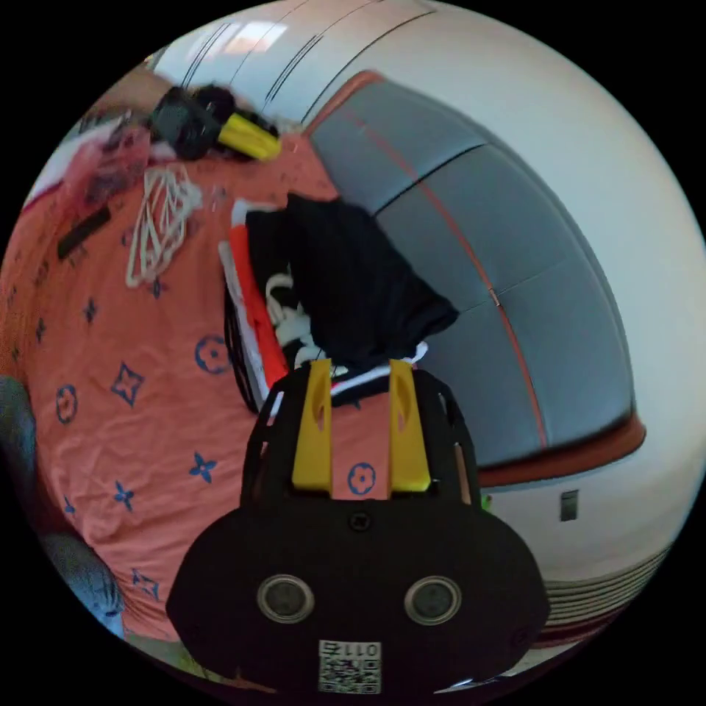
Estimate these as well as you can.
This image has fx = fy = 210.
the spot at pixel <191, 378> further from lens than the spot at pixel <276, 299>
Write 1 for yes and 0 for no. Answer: 1
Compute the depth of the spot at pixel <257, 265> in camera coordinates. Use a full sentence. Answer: The spot at pixel <257, 265> lies at roughly 33.2 cm from the camera.
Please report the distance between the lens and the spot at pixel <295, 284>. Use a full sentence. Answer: In this image, the depth of the spot at pixel <295, 284> is roughly 32.7 cm.
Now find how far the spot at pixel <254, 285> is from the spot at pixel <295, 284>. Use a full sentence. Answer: distance from the spot at pixel <295, 284> to the spot at pixel <254, 285> is roughly 8.3 cm
